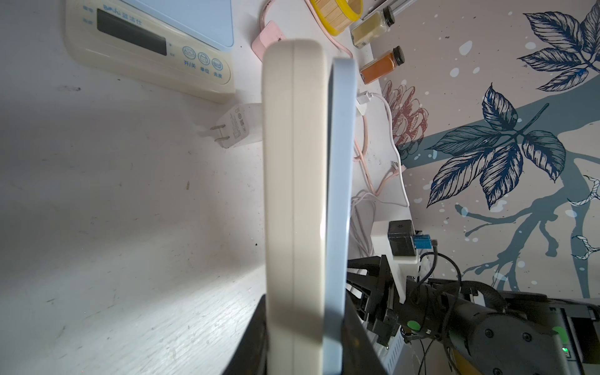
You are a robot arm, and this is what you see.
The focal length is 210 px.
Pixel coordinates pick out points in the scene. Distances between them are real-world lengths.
(1) How far apart, point to point, are pixel (x=139, y=139) and pixel (x=491, y=140)? No need to be exact.
Solution: About 32 in.
(2) Can you tell how far pixel (x=385, y=174) is from the camera? No need to be exact.
Solution: About 24 in.
(3) Between pixel (x=143, y=63) and pixel (x=503, y=286), how much farther out is the latter? No need to be exact.
Solution: About 18 in.
